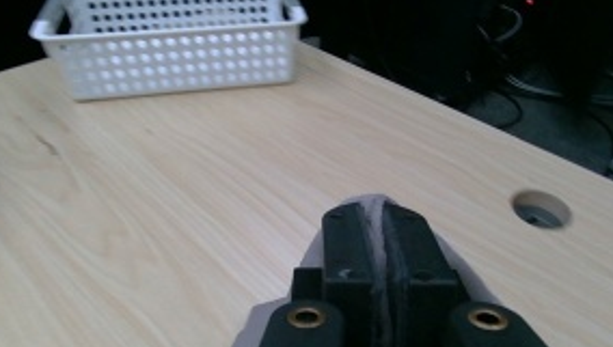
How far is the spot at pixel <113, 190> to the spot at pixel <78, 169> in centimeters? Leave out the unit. 4.8
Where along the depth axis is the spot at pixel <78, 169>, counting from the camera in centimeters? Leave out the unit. 42.2
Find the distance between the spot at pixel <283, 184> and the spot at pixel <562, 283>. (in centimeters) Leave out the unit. 23.0
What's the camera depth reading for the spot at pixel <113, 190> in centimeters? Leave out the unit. 40.0
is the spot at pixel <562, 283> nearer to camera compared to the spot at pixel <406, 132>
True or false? true
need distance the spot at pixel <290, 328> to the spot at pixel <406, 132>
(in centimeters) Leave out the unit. 42.6
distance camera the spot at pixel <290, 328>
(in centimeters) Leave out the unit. 6.6
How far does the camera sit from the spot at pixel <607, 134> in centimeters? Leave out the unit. 170.9
